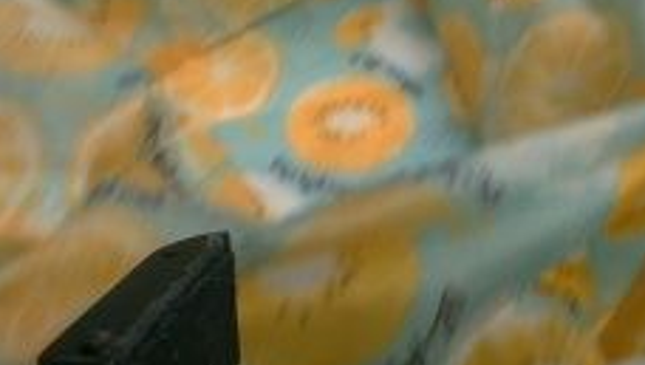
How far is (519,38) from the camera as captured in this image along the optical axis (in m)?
0.199

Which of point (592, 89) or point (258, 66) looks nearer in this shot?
point (592, 89)

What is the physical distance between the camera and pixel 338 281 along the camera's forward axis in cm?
12.1

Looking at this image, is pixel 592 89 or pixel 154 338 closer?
pixel 154 338

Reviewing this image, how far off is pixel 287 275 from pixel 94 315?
0.175ft

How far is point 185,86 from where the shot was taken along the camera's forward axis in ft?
0.838

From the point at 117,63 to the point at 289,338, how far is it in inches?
4.32

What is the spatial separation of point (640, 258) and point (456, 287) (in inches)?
3.17

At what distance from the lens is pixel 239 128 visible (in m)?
0.240

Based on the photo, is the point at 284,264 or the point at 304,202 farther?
the point at 304,202

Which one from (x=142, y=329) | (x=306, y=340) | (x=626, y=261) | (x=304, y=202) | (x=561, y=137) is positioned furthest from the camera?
(x=304, y=202)

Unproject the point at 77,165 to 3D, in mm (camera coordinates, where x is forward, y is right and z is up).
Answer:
(170, -62, 4)

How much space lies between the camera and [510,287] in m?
0.124

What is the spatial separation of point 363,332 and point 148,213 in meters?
0.055

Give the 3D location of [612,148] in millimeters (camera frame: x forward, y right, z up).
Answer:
(138, 69, 8)

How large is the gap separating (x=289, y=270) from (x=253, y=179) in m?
0.103

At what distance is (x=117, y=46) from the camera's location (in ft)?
0.816

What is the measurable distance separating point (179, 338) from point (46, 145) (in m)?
0.111

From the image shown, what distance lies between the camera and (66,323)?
12.3 cm

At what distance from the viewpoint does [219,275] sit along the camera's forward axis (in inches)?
3.54

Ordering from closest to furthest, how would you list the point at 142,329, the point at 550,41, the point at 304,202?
the point at 142,329
the point at 550,41
the point at 304,202

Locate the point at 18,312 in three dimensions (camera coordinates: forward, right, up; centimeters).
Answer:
(14.0, -6.5, -2.8)

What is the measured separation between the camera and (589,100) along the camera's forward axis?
177 millimetres
